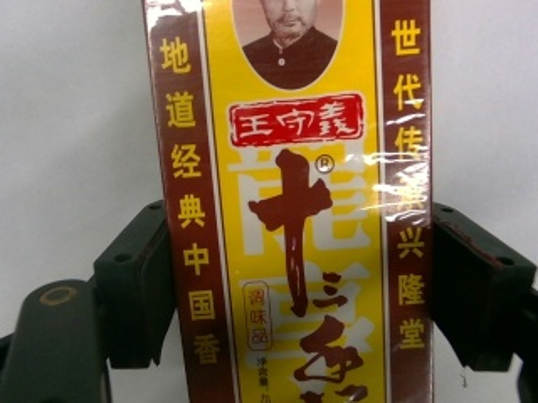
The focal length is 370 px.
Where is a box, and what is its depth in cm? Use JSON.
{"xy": [290, 79], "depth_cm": 6.8}
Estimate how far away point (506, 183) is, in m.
0.106
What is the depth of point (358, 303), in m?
0.076
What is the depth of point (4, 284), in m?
0.112
